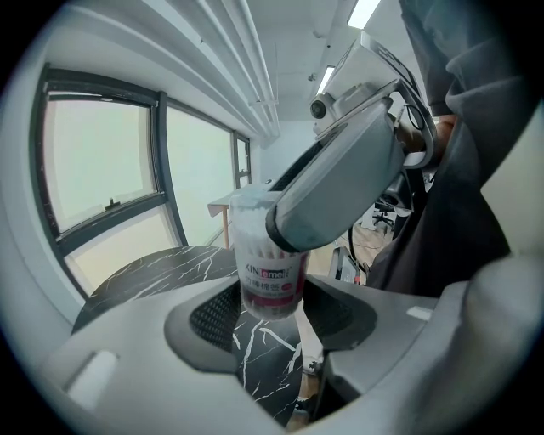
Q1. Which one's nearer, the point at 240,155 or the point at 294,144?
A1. The point at 240,155

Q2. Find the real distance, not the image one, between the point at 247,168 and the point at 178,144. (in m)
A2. 2.35 meters

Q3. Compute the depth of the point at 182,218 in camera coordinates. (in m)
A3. 1.18 meters

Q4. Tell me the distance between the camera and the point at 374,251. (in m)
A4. 1.50 meters

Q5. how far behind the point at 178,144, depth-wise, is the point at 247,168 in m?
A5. 2.27 meters

